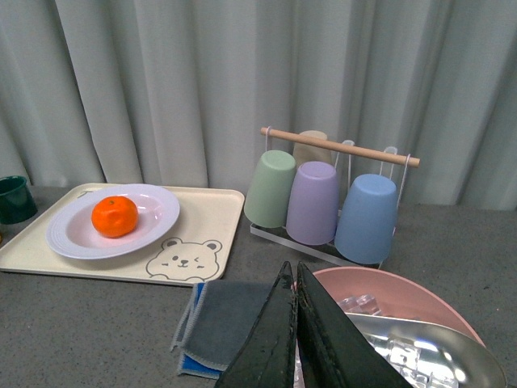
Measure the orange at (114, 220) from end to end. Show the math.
Real size ≈ 7.2 cm
Endpoints: (114, 196), (114, 237)
Apparent size = 237 − 196 = 41 px
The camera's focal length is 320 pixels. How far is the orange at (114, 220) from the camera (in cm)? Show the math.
Depth = focal length × real size / apparent size = 320 × 7.2 / 41 = 56.2 cm
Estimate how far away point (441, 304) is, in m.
0.322
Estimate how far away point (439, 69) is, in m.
0.588
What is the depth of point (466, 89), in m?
0.570
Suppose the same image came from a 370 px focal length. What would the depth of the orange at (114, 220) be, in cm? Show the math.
Depth = focal length × real size / apparent size = 370 × 7.2 / 41 = 65.0 cm
